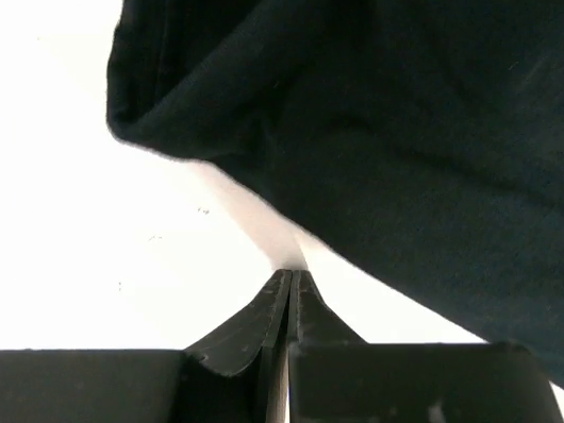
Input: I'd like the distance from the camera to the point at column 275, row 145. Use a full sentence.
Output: The scene depth at the point at column 275, row 145 is 126 mm.
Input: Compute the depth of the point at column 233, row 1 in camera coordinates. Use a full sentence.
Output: The z-distance from the camera to the point at column 233, row 1 is 110 mm.
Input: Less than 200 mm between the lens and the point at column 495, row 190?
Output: yes
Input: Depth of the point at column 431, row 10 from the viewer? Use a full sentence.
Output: The distance from the camera to the point at column 431, row 10 is 102 mm.
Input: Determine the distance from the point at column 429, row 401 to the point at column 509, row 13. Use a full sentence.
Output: The distance from the point at column 429, row 401 to the point at column 509, row 13 is 103 mm.
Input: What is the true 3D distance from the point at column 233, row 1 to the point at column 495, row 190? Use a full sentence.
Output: From the point at column 233, row 1 to the point at column 495, row 190 it is 95 mm.
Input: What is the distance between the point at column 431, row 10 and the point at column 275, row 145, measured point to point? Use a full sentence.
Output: Taking depth into account, the point at column 431, row 10 and the point at column 275, row 145 are 54 mm apart.
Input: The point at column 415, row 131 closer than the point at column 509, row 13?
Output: no
